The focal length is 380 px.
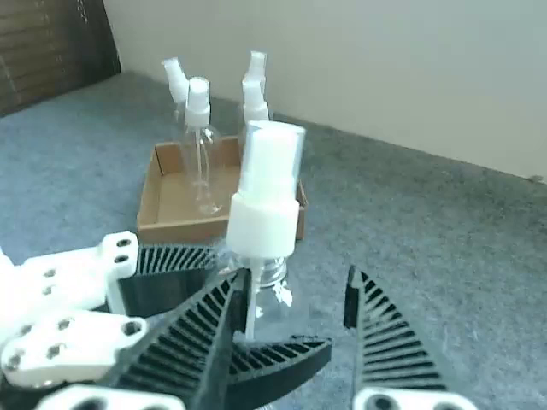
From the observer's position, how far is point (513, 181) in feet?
1.438

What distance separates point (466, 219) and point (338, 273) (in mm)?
155

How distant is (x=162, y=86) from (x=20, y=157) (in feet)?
0.848

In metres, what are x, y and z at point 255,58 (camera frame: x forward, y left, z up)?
(0.381, 0.028, 0.145)

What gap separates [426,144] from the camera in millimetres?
493

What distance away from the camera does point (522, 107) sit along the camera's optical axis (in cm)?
41.2

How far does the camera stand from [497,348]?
11.37 inches

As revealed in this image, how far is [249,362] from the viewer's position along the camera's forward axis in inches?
4.74

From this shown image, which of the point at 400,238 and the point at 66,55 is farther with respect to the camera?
the point at 66,55

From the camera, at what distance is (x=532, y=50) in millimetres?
380

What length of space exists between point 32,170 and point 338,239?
388 millimetres

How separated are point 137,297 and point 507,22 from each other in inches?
16.51

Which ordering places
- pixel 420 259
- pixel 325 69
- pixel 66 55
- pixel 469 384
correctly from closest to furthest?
pixel 469 384 → pixel 420 259 → pixel 325 69 → pixel 66 55

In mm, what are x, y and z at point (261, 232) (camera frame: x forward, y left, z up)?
(135, 8, -10)

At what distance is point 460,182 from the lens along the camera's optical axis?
44.1cm

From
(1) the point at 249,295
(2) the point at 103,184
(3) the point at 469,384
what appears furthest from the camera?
(2) the point at 103,184

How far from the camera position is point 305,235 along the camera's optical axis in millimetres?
385

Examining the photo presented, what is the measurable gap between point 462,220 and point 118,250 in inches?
13.65

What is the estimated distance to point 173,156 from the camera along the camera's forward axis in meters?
0.456

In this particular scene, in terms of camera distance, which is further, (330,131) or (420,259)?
(330,131)

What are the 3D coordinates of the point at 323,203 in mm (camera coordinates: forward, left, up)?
(421, -44, 2)

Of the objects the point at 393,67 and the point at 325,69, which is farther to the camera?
the point at 325,69

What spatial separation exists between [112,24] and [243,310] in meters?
0.740
